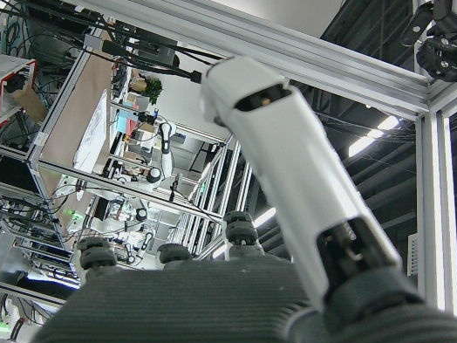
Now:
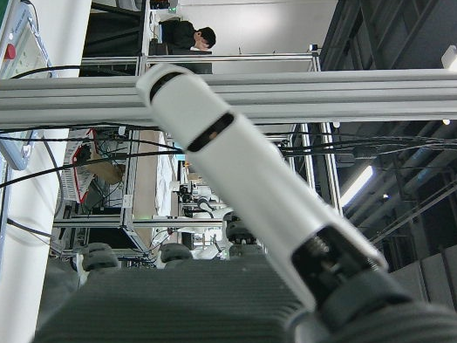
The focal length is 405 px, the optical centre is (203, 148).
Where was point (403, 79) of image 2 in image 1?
[256, 25]
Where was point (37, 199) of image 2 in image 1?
out of view
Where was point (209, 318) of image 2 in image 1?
on the gripper
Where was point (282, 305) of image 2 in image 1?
on the gripper
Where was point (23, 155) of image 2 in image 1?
out of view
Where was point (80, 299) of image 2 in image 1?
on the gripper
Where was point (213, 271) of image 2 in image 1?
on the gripper
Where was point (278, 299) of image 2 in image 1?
on the gripper
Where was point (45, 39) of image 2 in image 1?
out of view
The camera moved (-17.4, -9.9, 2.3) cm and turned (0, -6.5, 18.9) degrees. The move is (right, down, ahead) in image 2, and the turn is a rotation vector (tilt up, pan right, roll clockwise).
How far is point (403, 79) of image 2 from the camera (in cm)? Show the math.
In image 1: (256, 25)
Lens distortion: small
Corrected for the turn = (256, 25) rotated by (0, 6.5, -18.9) degrees = (259, 5)
Parallax in x = 259 − 403 = -144 px
Pixels from centre = 259 − 203 = 56 px
Depth = (focal length × move right − pixels from centre × move ahead) / parallax = (405 × (-17.4) − 56 × 2.3) / (-144) = (-7047 − 128.8) / (-144) = -7175.8 / (-144) = 49.8 cm
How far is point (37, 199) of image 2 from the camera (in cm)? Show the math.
In image 1: out of view, so can't triangulate
Estimated depth ≈ 107.4 cm
